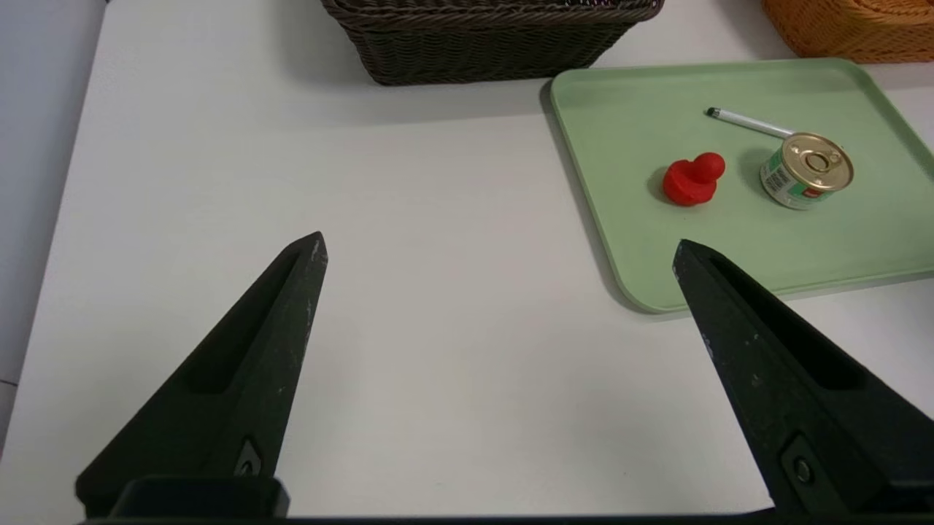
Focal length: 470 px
For someone looking through this camera's viewfinder, is the tray at (637, 126) on their right or left? Format: JSON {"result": "right"}
Which way should the tray at (637, 126) slide to reach the nearer side edge of the photo, right or left? Format: JSON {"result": "right"}
